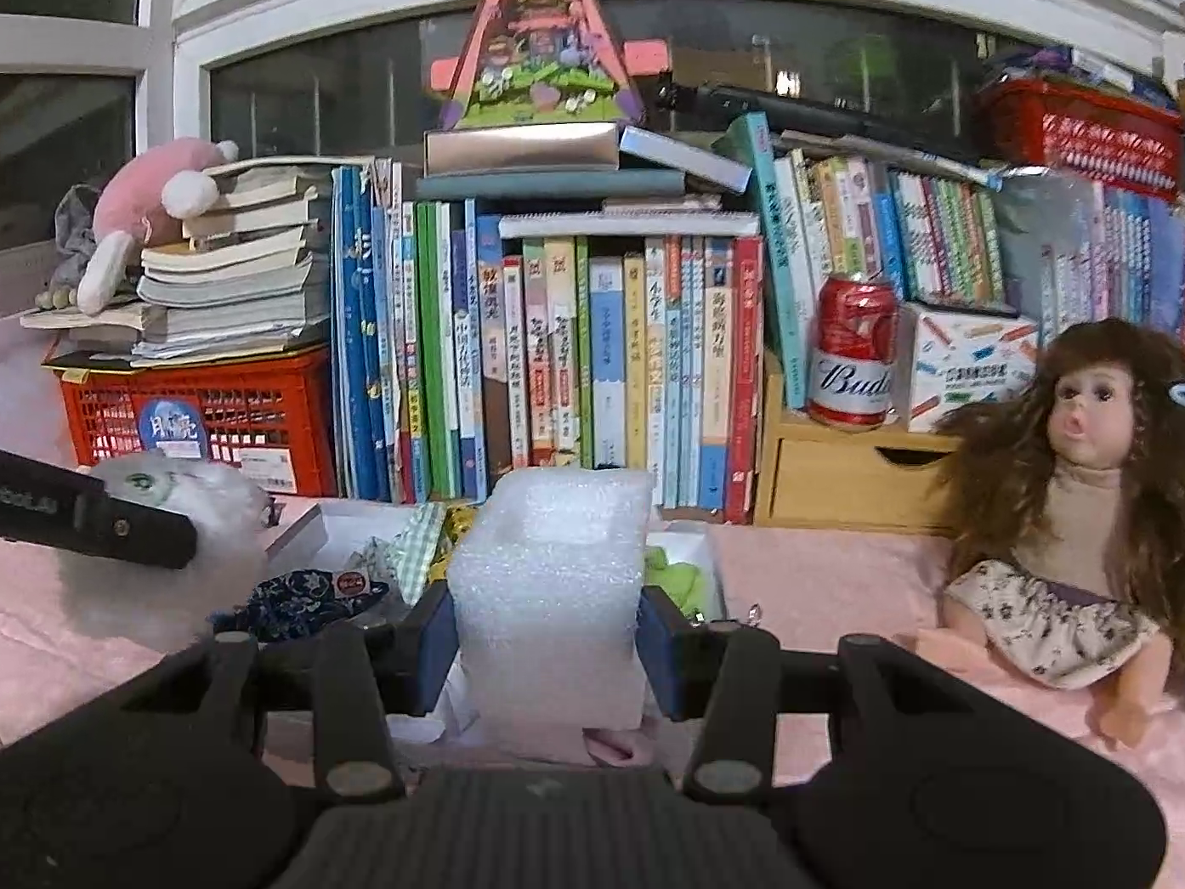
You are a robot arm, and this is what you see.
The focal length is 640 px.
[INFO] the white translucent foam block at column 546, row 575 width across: 3.9 cm.
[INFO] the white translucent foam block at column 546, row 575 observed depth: 12.9 cm.
